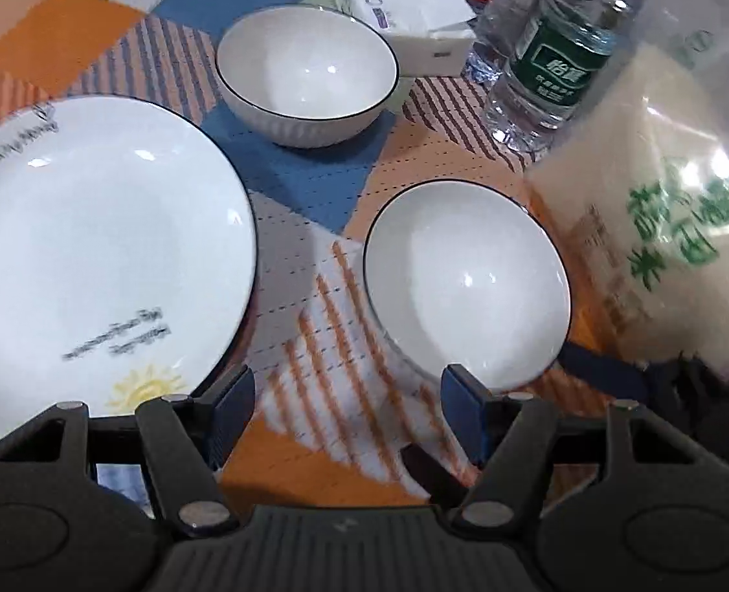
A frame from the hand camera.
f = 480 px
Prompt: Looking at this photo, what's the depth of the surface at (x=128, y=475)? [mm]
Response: around 217 mm

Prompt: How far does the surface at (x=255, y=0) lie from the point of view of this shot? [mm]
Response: around 379 mm

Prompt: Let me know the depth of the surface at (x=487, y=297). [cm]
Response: around 28.7 cm

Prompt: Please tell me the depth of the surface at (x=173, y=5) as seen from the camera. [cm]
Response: around 35.7 cm

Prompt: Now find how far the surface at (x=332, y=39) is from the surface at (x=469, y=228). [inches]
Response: around 6.7 in

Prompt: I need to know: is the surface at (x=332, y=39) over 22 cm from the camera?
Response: yep

